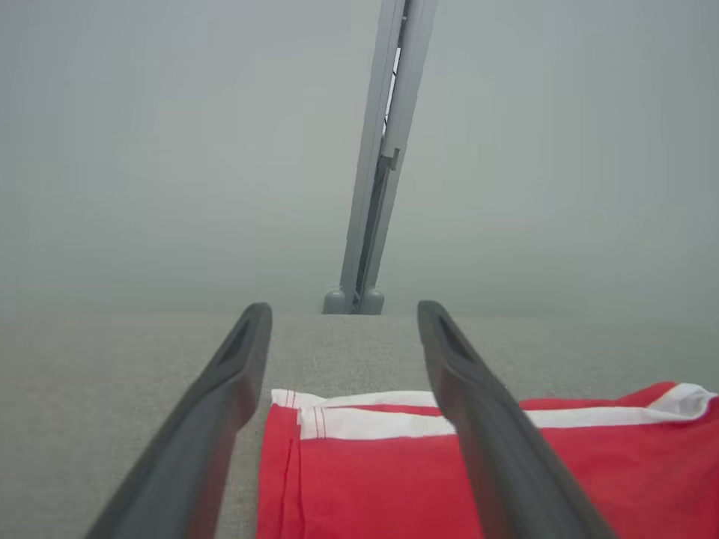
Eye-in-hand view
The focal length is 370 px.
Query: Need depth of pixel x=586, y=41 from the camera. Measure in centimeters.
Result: 57.2 centimeters
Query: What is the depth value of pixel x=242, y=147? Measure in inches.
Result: 22.1 inches
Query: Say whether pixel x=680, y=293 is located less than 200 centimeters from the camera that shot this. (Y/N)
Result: Y
